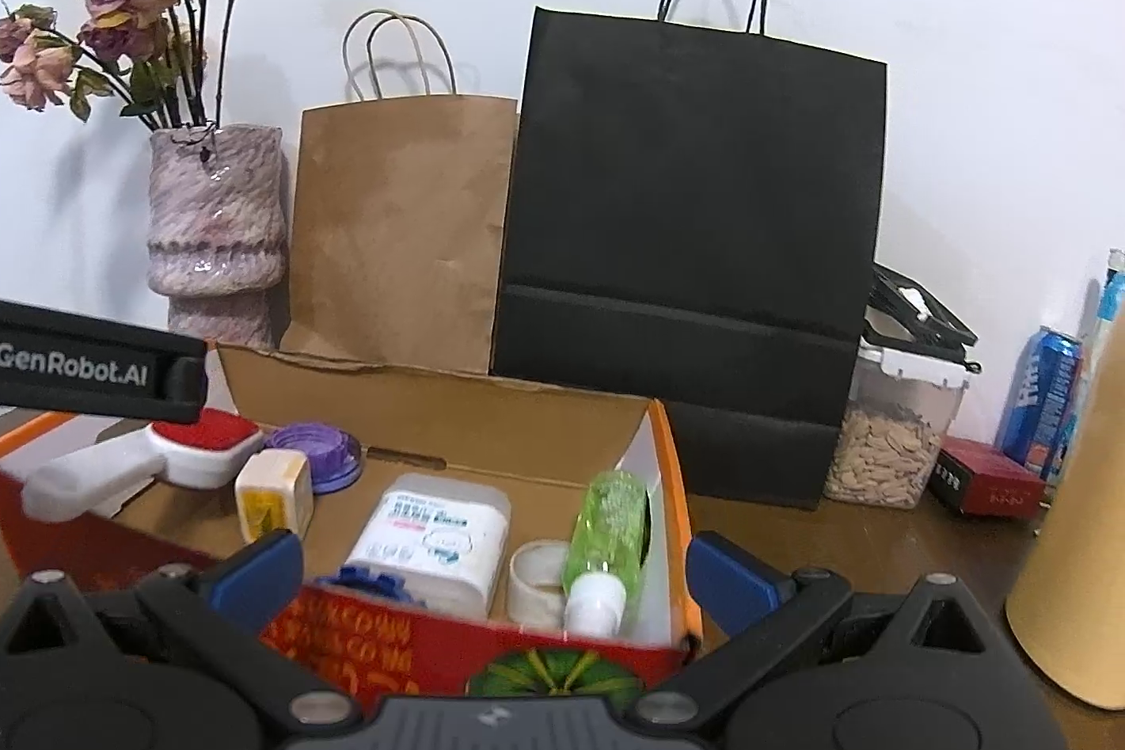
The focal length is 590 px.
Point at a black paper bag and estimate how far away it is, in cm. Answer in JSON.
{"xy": [686, 221], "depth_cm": 35.3}
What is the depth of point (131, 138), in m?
0.55
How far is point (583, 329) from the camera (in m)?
0.39
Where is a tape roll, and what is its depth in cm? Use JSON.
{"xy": [535, 581], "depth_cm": 26.7}
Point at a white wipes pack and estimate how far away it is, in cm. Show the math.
Position in the image: (436, 534)
Edge pixels: (368, 523), (503, 561)
Size in the image = sqrt((503 - 368)**2 + (561 - 523)**2) = 140 px
True size ~ 6.2 cm
Depth = focal length * true size / size in the image = 590 * 6.2 / 140 = 26.1 cm
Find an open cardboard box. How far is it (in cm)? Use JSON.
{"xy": [432, 395], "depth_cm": 38.9}
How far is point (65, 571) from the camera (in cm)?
20.8
